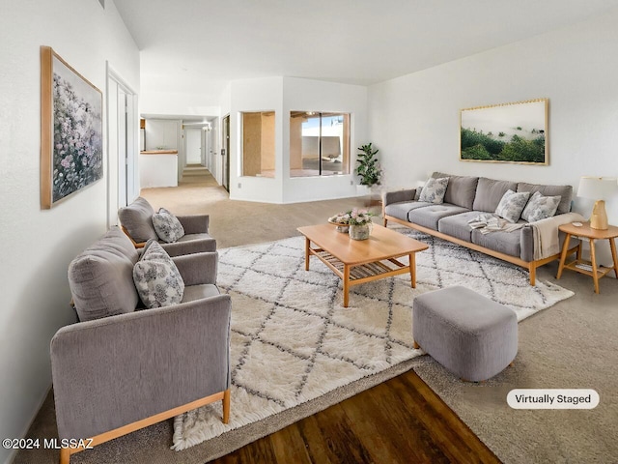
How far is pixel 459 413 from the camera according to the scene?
1780 mm

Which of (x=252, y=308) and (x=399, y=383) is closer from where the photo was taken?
(x=399, y=383)

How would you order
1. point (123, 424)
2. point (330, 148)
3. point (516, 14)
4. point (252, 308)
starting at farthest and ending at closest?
point (330, 148), point (516, 14), point (252, 308), point (123, 424)

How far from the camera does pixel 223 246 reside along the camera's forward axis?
4.71 metres

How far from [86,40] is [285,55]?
3.51 meters

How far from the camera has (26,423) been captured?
1.65m

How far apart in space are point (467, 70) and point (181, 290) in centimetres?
543

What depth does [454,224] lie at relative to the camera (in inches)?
167

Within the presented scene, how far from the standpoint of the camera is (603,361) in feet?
7.27

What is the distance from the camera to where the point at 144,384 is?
1489mm

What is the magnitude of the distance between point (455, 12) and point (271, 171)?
16.7 ft

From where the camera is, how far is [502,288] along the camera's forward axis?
3299 mm

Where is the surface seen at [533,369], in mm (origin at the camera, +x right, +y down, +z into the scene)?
(1352, 829, 2121)

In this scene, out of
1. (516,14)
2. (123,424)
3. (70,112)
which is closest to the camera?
(123,424)

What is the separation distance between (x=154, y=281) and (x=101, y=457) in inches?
31.1

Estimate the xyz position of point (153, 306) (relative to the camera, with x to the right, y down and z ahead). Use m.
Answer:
(-0.81, 0.39, 1.83)

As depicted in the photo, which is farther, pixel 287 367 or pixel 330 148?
pixel 330 148

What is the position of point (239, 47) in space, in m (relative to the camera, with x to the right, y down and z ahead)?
(-1.03, -2.75, 5.26)

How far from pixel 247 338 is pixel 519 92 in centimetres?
467

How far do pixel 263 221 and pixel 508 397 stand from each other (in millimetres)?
4751

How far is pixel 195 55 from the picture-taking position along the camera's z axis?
573 cm

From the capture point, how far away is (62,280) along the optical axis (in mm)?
2178

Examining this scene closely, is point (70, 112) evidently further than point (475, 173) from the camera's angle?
No
